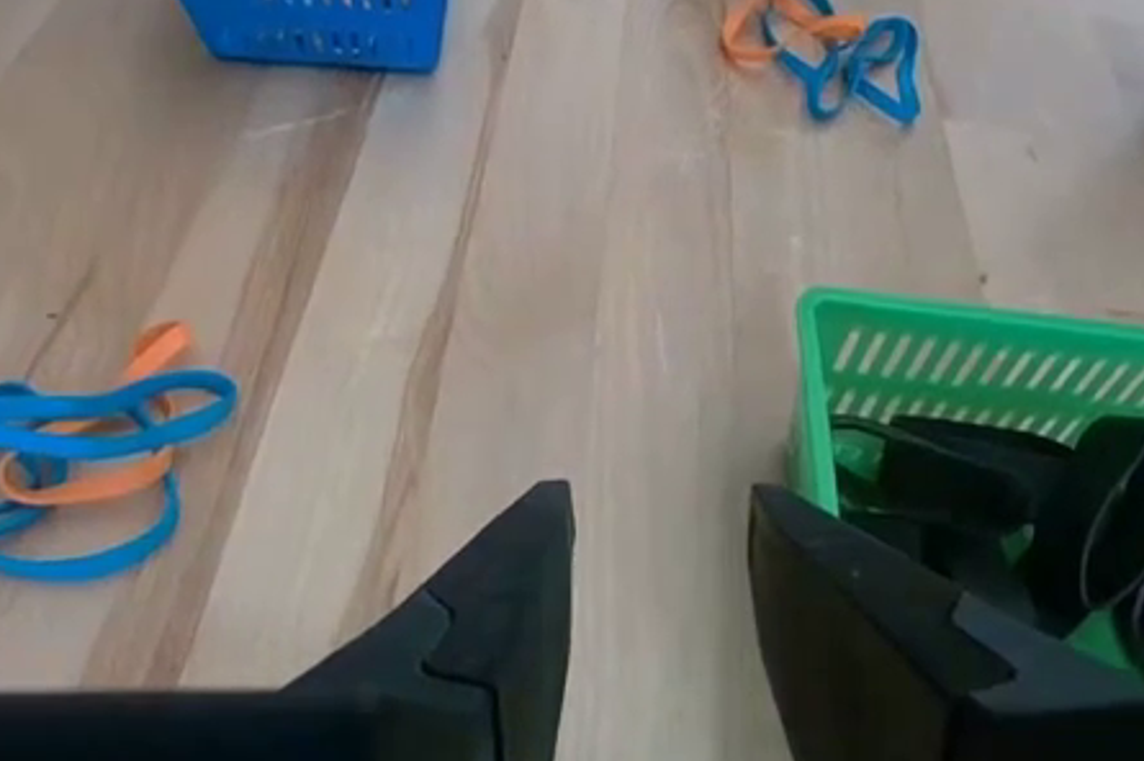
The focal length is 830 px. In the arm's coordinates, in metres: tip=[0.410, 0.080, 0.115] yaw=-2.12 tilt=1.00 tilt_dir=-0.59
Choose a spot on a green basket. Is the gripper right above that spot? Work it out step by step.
Green basket: at (903, 356)
Going straight down, the gripper lands at: (599, 736)
Error right in the picture ≈ 0.082 m
Error up in the picture ≈ 0.091 m
Picture right, in the arm's axes = (cos(yaw), sin(yaw)) = (cos(-2.12), sin(-2.12)) = (-0.522, -0.853)
Picture up, in the arm's axes = (-sin(yaw), cos(yaw)) = (0.853, -0.522)
Move = error right · picture right + error up · picture up = 0.082 · (-0.522, -0.853) + 0.091 · (0.853, -0.522) = (0.035, -0.117) m
Target = tip + move = (0.410, 0.080) + (0.035, -0.117) = (0.445, -0.037) m
Distance to move = √(0.035² + (-0.117)²) = 0.122 m
Lined up (within 0.02 m)? 0.122 ≥ 0.02, so no
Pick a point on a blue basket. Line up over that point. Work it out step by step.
Blue basket: at (299, 1)
Going straight down, the gripper lands at: (599, 736)
Error right in the picture ≈ -0.110 m
Error up in the picture ≈ 0.236 m
Picture right, in the arm's axes = (cos(yaw), sin(yaw)) = (cos(-2.12), sin(-2.12)) = (-0.522, -0.853)
Picture up, in the arm's axes = (-sin(yaw), cos(yaw)) = (0.853, -0.522)
Move = error right · picture right + error up · picture up = -0.110 · (-0.522, -0.853) + 0.236 · (0.853, -0.522) = (0.259, -0.029) m
Target = tip + move = (0.410, 0.080) + (0.259, -0.029) = (0.669, 0.051) m
Distance to move = √(0.259² + (-0.029)²) = 0.261 m
Already lined up (within 0.02 m)? 0.261 ≥ 0.02, so no
